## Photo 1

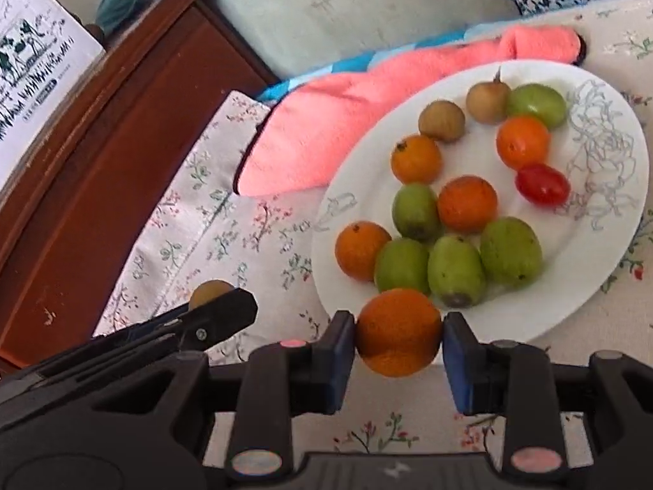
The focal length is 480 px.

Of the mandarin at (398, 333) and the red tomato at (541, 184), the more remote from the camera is the red tomato.
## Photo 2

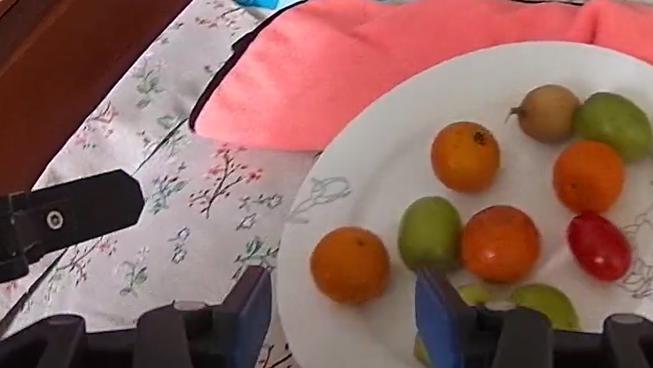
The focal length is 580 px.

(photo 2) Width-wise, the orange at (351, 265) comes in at 0.033 metres.
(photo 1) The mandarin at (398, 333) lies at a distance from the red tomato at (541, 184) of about 0.127 metres.
